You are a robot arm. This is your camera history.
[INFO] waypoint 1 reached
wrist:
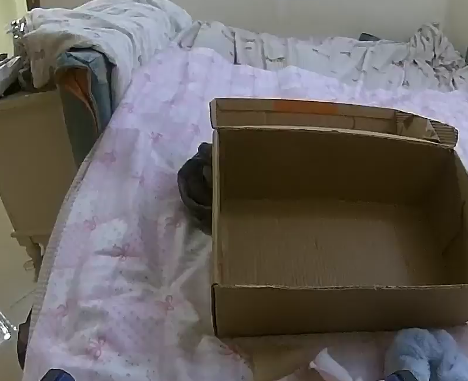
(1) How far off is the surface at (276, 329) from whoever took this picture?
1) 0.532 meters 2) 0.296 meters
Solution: 2)
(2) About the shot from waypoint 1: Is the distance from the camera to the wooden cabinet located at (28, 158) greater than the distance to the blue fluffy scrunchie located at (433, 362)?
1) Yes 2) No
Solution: 1)
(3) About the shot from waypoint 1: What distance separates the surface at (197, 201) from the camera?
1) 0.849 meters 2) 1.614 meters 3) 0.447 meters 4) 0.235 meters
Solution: 3)
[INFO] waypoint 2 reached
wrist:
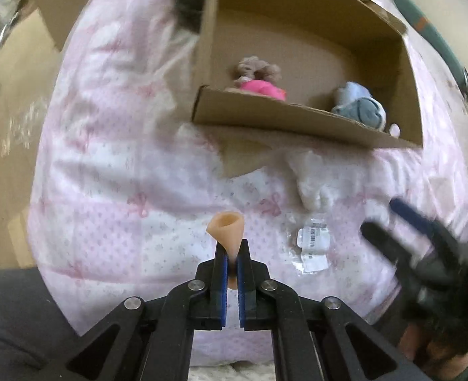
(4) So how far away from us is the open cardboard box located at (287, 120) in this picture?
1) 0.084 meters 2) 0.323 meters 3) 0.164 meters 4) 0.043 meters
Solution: 3)
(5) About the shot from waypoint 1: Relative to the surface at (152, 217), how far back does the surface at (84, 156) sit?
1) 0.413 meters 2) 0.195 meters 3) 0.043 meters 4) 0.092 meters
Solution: 2)
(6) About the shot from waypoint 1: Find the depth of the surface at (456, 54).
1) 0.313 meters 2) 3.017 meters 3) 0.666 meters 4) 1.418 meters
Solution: 4)
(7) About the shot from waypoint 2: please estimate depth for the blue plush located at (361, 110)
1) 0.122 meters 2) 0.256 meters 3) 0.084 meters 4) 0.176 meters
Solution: 4)
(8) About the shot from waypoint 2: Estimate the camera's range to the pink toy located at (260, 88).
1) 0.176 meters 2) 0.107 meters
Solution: 1)
